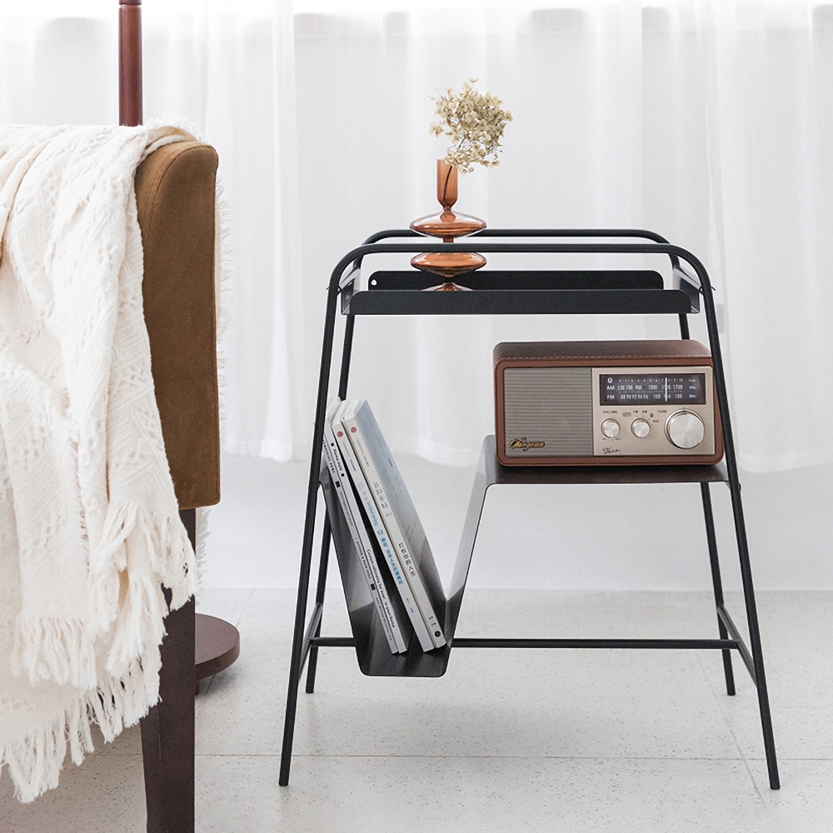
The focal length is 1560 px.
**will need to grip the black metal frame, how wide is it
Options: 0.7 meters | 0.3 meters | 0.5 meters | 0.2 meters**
0.5 meters

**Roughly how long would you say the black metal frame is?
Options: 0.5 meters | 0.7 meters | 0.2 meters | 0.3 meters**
0.7 meters

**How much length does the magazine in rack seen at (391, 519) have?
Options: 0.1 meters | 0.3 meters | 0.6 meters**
0.3 meters

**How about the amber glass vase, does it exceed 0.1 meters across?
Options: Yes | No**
No

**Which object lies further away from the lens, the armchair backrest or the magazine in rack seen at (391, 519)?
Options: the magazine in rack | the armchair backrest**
the magazine in rack

